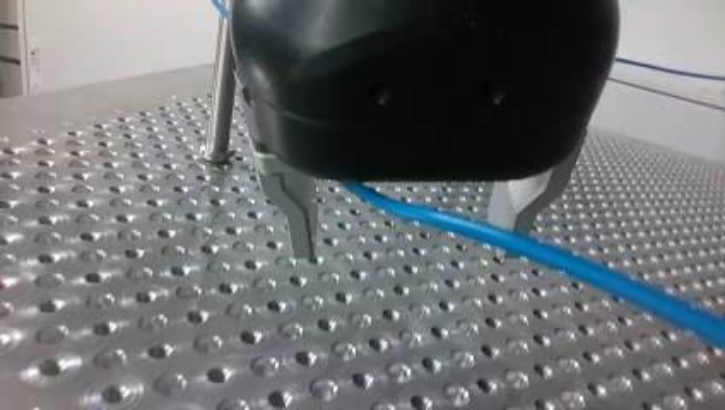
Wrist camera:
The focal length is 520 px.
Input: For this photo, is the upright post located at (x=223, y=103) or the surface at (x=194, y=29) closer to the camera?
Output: upright post located at (x=223, y=103)
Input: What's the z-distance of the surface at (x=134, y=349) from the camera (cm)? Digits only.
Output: 15.8
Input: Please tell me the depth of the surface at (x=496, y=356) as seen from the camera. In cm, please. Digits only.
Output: 19.8
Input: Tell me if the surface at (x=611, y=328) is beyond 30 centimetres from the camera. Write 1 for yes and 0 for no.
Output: 0
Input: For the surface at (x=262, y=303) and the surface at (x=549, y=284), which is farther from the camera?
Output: surface at (x=549, y=284)
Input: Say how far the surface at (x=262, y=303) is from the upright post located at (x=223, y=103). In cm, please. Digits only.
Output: 13.9
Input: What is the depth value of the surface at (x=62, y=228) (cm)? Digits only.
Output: 20.5
